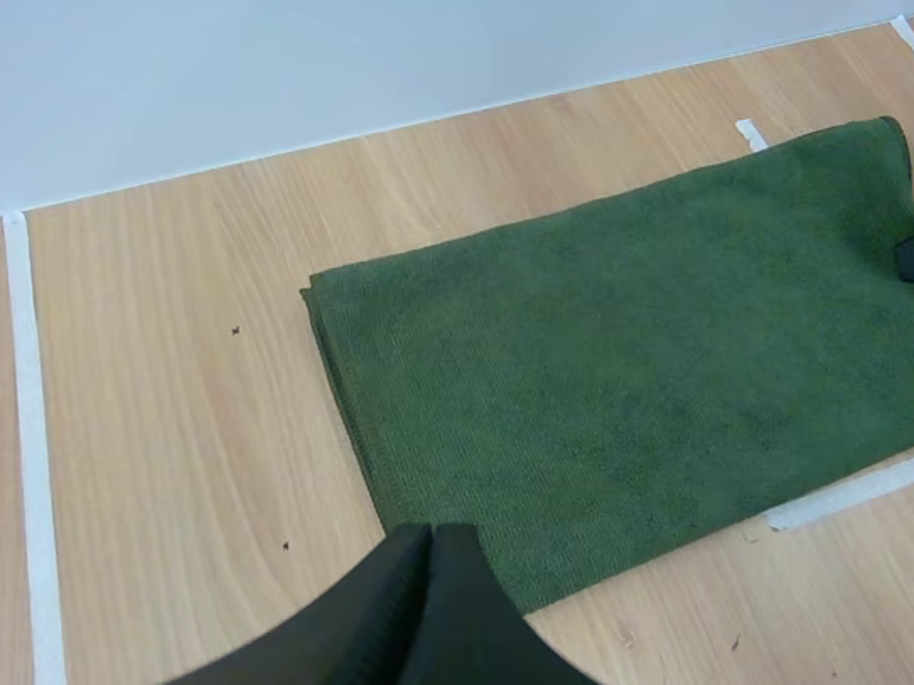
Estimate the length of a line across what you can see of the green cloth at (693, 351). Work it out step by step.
True size ~ 31.3 cm
Edge pixels: (361, 463), (902, 282)
Size in pixels = sqrt((902 - 361)**2 + (463 - 282)**2) = 570 px
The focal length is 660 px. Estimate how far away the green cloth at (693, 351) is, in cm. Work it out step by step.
Depth = focal length * true size / size in pixels = 660 * 31.3 / 570 = 36.2 cm
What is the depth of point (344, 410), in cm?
32.9
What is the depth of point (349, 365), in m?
0.330
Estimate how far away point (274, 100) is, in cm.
36.7
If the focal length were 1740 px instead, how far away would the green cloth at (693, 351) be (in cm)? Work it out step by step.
Depth = focal length * true size / size in pixels = 1740 * 31.3 / 570 = 95.5 cm
